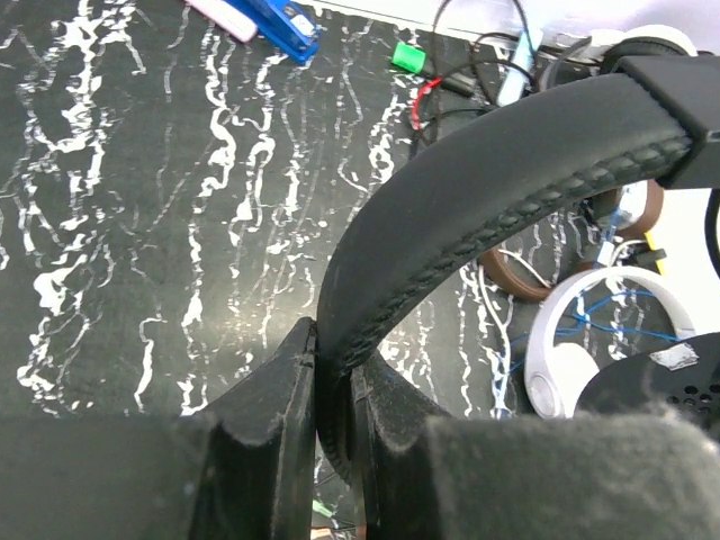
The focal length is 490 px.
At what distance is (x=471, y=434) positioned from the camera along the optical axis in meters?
0.033

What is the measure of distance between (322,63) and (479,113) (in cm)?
19.5

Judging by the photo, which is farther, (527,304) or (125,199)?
(527,304)

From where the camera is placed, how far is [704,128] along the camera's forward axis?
0.232 ft

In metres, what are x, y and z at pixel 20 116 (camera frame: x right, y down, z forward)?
(-0.320, -0.145, 0.442)

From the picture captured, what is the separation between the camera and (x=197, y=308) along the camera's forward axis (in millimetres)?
455

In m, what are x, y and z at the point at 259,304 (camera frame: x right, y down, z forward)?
(-0.099, 0.034, 0.472)

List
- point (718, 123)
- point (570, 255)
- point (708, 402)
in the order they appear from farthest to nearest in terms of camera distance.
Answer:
point (570, 255)
point (708, 402)
point (718, 123)

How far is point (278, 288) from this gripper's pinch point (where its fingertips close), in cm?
33.9

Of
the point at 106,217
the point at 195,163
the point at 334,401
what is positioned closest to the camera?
the point at 334,401

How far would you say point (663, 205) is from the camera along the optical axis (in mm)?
543

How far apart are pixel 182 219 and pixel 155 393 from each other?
165 mm

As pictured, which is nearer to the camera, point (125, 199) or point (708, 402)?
point (708, 402)

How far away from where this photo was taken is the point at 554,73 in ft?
1.929

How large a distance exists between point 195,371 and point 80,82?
304mm

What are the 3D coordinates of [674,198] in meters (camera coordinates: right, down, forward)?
(0.367, -0.083, 0.578)

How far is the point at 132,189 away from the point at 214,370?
19.1cm

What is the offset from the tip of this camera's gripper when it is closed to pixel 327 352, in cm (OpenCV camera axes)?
(0.2, -0.2, -4.7)

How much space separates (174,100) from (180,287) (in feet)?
0.630

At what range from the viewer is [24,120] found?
44.2cm

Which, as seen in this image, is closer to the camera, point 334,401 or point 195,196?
point 334,401

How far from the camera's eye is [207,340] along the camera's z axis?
17.79 inches

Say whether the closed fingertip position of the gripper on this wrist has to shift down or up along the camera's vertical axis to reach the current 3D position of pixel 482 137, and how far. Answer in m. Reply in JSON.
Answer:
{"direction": "up", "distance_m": 0.043}

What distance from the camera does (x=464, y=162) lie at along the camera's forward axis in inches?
3.44

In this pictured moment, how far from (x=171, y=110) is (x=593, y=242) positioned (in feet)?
1.641

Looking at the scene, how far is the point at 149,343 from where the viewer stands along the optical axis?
0.437m

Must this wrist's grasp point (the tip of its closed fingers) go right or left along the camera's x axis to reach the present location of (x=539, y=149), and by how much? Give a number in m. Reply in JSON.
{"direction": "right", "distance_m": 0.038}
